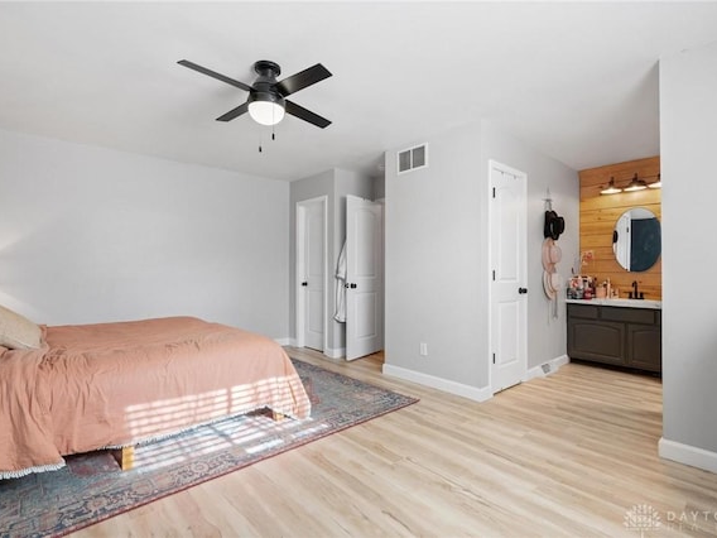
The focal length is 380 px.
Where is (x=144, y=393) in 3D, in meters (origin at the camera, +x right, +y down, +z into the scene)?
(-1.25, 0.73, 2.22)

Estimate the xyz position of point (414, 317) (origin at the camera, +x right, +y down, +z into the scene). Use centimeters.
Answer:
(58, 50, 389)

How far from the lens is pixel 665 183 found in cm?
234

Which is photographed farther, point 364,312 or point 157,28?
point 364,312

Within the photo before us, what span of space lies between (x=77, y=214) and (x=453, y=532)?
4424 millimetres

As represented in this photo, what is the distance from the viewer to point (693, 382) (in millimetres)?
2237

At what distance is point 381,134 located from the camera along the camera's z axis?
370cm

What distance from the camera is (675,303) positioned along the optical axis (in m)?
2.28

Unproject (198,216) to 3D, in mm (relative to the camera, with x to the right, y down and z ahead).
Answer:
(-2030, -666, 4827)

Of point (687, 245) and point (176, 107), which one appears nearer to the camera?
point (687, 245)

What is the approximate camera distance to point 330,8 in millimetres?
1910

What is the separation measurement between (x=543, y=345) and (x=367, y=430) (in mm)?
2528

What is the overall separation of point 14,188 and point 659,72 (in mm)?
5372

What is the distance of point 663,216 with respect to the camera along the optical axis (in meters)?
2.32

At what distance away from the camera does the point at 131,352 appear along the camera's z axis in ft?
7.71

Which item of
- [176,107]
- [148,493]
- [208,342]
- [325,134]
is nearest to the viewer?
[148,493]

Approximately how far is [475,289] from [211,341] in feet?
7.28

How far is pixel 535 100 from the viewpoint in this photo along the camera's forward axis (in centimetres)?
294

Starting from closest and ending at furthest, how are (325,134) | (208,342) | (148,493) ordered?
1. (148,493)
2. (208,342)
3. (325,134)

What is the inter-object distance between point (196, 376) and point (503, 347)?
2.70m

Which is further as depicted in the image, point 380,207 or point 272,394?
point 380,207

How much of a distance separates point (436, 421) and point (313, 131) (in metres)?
2.78

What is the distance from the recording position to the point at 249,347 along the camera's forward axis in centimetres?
268
